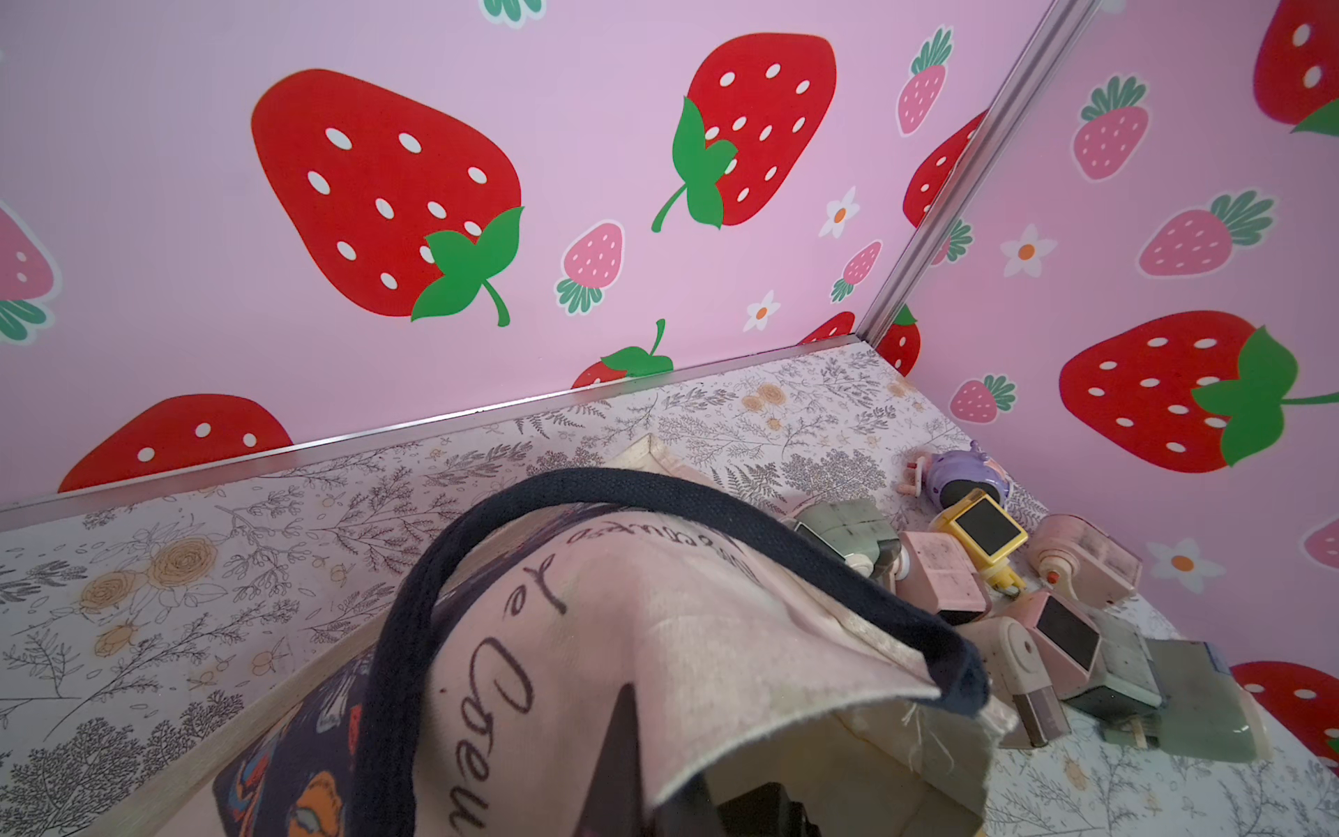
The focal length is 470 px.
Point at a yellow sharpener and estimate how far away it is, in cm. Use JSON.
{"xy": [983, 527], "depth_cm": 44.6}
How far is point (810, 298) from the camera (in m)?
0.67
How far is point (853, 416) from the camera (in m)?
0.63
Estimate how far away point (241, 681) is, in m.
0.31
